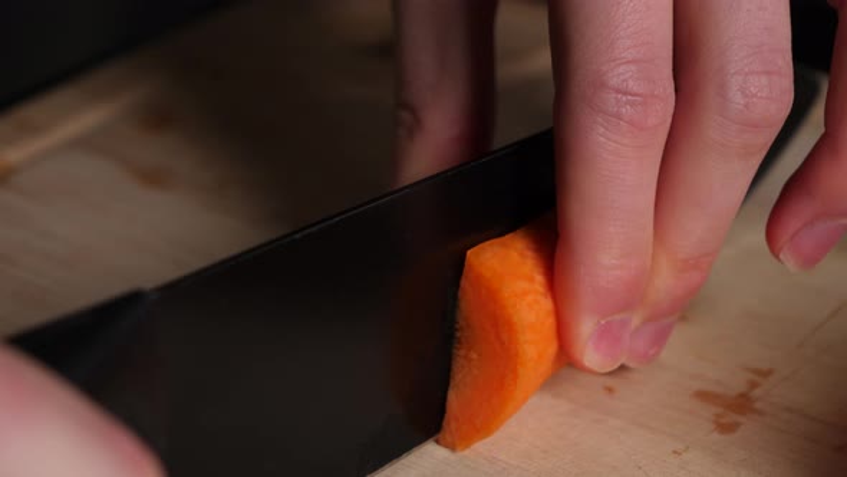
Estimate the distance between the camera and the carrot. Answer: The carrot sits about 31.5cm away.
